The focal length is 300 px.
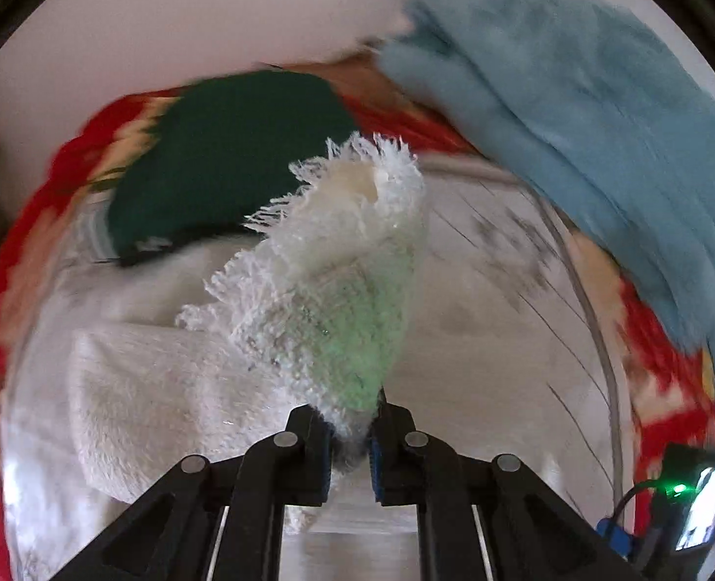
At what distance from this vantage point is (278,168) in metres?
0.261

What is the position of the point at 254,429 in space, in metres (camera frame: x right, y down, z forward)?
(-0.056, 0.076, 0.144)

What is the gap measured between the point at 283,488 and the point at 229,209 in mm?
253

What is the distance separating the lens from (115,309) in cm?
23.7

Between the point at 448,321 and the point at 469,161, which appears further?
the point at 469,161

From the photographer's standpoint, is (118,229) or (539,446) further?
(118,229)

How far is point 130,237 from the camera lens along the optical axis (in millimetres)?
248

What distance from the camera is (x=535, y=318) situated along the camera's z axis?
9.63 inches

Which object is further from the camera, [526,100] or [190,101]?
[526,100]

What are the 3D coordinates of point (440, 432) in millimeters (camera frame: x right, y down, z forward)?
(60, 101, 190)

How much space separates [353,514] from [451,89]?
1.992 feet

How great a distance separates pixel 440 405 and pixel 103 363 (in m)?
0.265

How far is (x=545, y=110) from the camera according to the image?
346 millimetres

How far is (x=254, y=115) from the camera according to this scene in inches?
10.71

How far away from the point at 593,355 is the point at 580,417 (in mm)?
73

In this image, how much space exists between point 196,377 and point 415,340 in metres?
0.161

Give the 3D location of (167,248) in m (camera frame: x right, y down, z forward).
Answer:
(-0.199, -0.046, 0.265)

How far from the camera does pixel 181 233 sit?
0.260m

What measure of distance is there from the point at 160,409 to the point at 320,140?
10.73 inches

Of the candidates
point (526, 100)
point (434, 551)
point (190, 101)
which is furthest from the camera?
point (526, 100)

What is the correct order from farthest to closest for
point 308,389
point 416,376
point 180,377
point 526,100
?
1. point 526,100
2. point 416,376
3. point 180,377
4. point 308,389

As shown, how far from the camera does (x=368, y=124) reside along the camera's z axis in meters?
0.454

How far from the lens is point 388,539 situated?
0.482ft
